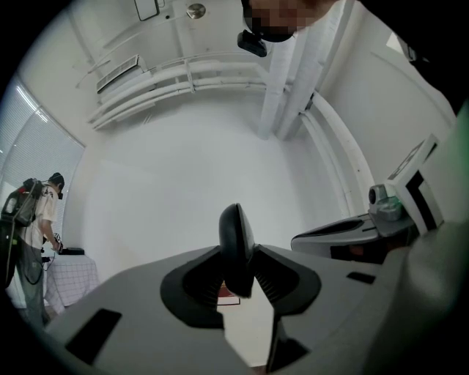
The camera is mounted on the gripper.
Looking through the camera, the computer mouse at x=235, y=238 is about 0.09 m away.
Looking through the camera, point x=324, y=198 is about 0.85 m away.
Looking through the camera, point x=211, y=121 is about 1.17 m away.
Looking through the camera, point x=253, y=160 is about 0.97 m away.
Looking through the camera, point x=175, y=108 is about 1.31 m away.
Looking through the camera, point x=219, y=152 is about 1.00 m away.
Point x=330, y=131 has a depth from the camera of 0.56 m.
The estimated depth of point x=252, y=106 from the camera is 1.28 m.
